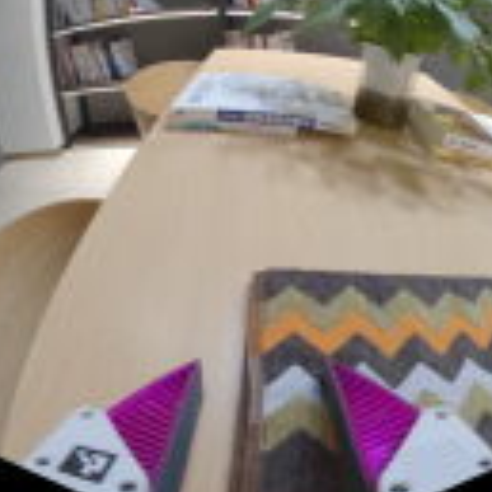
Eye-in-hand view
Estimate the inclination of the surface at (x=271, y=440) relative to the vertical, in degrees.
89°

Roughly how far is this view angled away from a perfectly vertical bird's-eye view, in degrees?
46°

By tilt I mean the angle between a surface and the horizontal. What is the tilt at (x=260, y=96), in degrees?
1°

